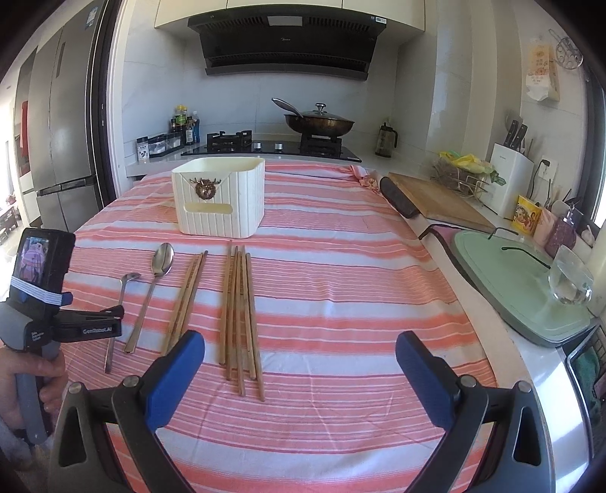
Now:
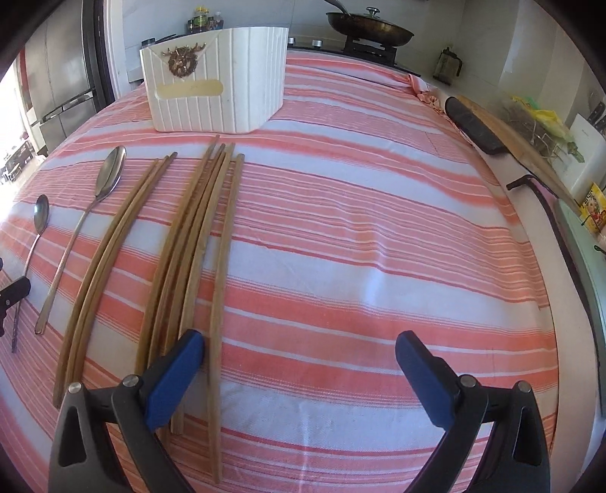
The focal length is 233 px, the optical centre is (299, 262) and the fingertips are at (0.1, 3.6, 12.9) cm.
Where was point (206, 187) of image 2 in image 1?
[236, 272]
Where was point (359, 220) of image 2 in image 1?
[319, 281]
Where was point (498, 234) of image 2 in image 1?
[409, 270]
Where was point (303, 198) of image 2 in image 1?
[288, 274]
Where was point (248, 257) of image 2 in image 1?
[265, 302]
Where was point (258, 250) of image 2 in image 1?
[269, 299]
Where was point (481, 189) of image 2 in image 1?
[398, 246]
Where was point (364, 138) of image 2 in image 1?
[318, 232]
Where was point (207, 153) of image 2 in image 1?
[228, 252]
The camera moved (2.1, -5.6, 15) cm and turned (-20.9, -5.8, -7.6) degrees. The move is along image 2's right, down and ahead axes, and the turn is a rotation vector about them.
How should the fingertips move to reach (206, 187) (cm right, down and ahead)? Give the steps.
Same point in image 1: (236, 272)
Lens distortion: too large to triangulate
Depth by eye ≈ 16.6 cm
Right of the camera ≈ -7.2 cm
Down from the camera ≈ -5.8 cm
Offset = (right, down, depth) - fingertips = (-7.2, -5.8, 16.6) - (0.1, 3.6, 12.9) = (-7.3, -9.4, 3.7) cm
Would closing now pinch that exact spot? no
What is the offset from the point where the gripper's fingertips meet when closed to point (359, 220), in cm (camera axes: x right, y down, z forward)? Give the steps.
Same point in image 1: (319, 281)
Lens distortion: small
Corrected for the turn = (319, 281) rotated by (20.9, 5.8, 7.6) degrees = (347, 198)
Disparity in y = 198 - 220 = -22 px
Pixels from centre = 198 - 262 = -64 px
Depth = (focal length · move down - pixels from centre · move ahead) / disparity = (233 · (-5.6) - (-64) · 15) / (-22) = (-1304.8 - (-960)) / (-22) = -344.8 / (-22) = 15.7 cm
Right of the camera ≈ 4.3 cm
Down from the camera ≈ -2.9 cm
Offset = (right, down, depth) - fingertips = (4.3, -2.9, 15.7) - (0.1, 3.6, 12.9) = (4.2, -6.5, 2.8) cm
Would closing now pinch that exact spot? no
